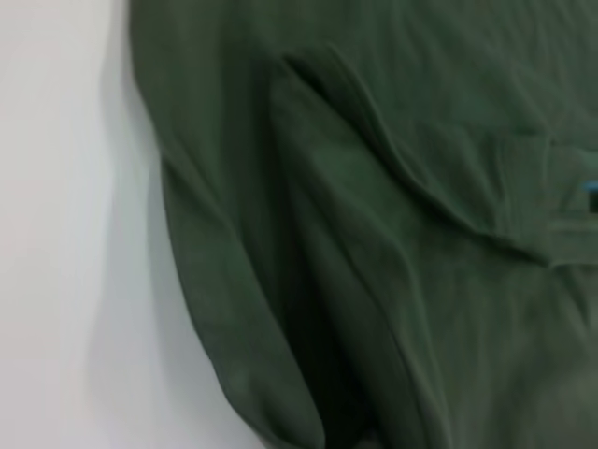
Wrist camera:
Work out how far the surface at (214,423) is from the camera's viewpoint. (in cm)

19.7 cm

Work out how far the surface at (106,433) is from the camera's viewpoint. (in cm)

17.9 cm

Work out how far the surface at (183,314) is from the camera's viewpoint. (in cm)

20.2 cm

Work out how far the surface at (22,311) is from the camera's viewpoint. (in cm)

17.6 cm

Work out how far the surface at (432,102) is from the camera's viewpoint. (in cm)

30.0 cm

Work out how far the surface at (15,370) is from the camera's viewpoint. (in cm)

17.1 cm

